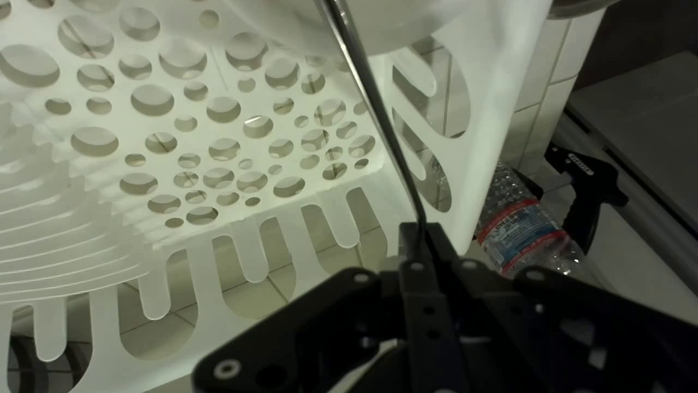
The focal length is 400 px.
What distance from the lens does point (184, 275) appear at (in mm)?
401

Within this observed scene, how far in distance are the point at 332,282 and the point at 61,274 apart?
10.60 inches

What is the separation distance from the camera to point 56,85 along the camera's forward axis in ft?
0.69

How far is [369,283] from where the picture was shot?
0.12 meters

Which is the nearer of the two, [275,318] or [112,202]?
[275,318]

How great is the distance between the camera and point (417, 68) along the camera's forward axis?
238 millimetres

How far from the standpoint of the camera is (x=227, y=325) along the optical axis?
308 mm

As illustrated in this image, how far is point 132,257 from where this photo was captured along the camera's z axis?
31.0 cm

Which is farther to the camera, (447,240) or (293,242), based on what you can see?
(293,242)

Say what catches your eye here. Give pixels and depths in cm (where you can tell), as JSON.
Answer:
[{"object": "cup", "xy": [375, 33], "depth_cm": 14.8}, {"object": "thin handle", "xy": [375, 103]}]

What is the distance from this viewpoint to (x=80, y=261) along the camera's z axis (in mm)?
285

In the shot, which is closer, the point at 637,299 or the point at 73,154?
the point at 73,154

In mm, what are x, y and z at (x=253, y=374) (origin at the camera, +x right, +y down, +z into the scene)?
(-21, 37, 83)

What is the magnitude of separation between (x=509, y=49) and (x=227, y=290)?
40.8cm

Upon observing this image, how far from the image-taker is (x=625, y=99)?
2121 millimetres

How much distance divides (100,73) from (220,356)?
198mm

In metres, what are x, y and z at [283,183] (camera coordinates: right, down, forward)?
(-0.059, -0.013, 0.345)

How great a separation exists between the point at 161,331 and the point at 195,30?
1.303 ft
